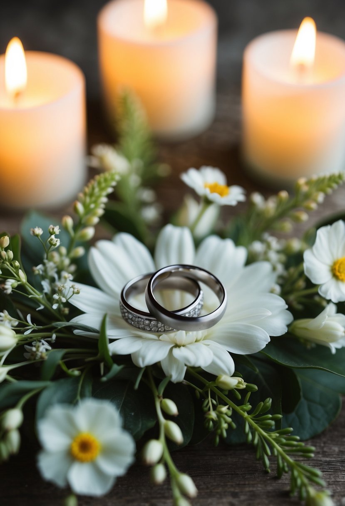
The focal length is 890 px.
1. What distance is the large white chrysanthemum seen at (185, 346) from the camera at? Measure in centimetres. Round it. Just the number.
22
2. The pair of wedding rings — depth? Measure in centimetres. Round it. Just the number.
22
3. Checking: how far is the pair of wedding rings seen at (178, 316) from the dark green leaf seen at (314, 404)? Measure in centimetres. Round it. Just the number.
5
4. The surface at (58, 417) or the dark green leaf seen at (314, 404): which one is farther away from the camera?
dark green leaf seen at (314, 404)
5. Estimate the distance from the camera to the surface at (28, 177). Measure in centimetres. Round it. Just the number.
32
